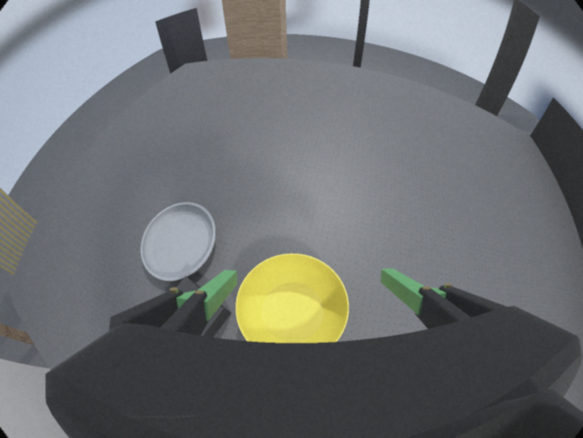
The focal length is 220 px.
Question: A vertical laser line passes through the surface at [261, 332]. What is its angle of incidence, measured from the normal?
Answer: 47 degrees.

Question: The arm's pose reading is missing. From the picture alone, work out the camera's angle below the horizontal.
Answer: 58 degrees.

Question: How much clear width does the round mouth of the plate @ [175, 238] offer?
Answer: 4.8 inches.

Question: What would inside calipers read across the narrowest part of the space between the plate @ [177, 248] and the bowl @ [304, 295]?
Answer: 3.0 inches.

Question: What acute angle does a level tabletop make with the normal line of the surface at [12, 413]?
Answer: 0 degrees.

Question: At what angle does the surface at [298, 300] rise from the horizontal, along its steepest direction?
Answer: 0 degrees.

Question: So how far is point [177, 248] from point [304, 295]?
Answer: 7.8 inches.

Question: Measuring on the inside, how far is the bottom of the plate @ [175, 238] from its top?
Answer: 0.5 inches.

